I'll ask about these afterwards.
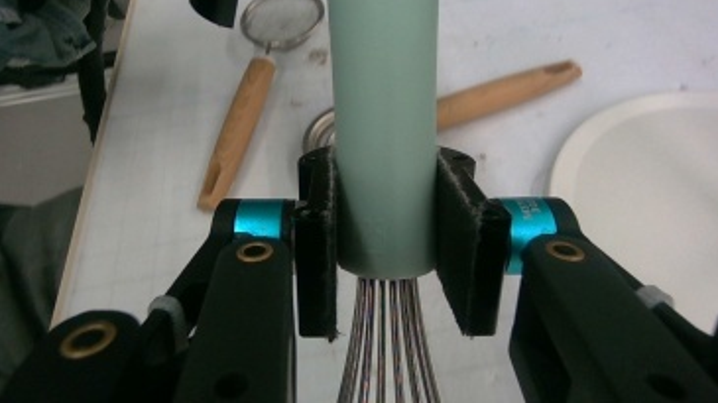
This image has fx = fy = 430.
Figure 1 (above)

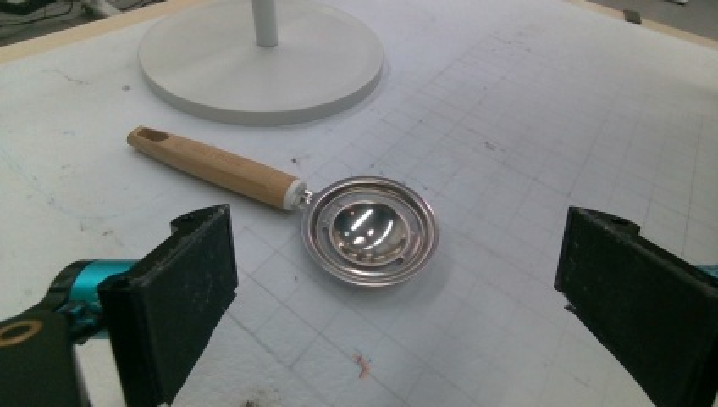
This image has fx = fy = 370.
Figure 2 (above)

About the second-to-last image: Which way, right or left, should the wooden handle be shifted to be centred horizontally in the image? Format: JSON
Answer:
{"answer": "right"}
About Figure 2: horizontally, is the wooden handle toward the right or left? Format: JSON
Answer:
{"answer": "left"}
